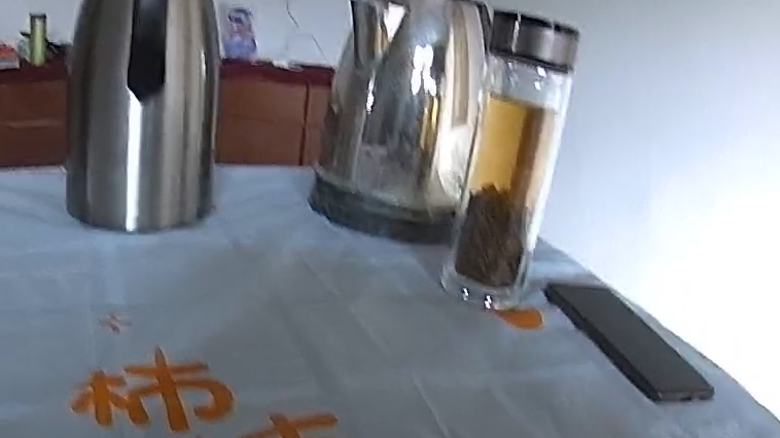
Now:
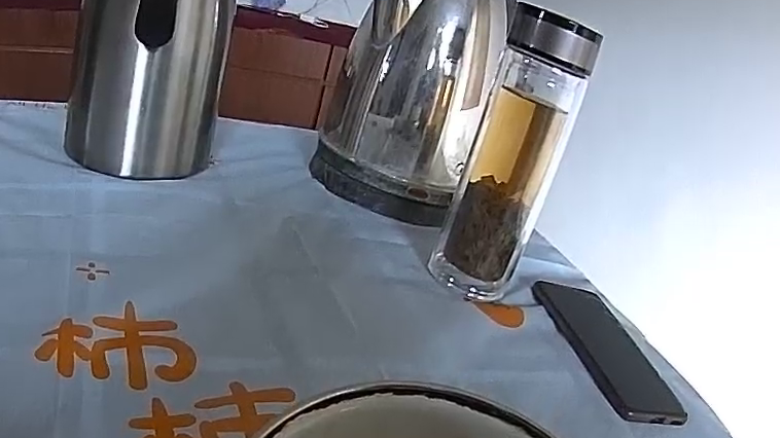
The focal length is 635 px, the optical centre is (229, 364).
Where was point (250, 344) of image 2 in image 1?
[283, 376]
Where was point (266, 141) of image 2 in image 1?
[262, 182]
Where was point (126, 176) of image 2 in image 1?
[132, 230]
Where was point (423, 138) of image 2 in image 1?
[417, 159]
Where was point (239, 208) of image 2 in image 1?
[248, 248]
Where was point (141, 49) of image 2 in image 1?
[134, 102]
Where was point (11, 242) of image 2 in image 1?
[29, 302]
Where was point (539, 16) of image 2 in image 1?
[517, 21]
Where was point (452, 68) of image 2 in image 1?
[437, 86]
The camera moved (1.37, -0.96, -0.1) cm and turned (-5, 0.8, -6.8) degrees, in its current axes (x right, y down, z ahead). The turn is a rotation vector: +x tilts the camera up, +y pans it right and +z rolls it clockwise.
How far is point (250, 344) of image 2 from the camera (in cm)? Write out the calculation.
In image 1: (283, 376)
Lens distortion: small
Without the rotation = (283, 376) rotated by (5, -0.8, 6.8) degrees = (276, 326)
Shift in x = 276 - 250 = 26 px
Pixels from centre = 276 - 229 = 47 px
Depth = (focal length · move right - pixels from centre · move ahead) / shift = (635 · 1.37 - 47 · (-0.1)) / 26 = (869.95 - (-4.7)) / 26 = 874.65 / 26 = 33.6 cm
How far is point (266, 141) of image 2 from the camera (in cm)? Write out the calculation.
In image 1: (262, 182)
Lens distortion: too large to triangulate
Depth ≈ 64.6 cm
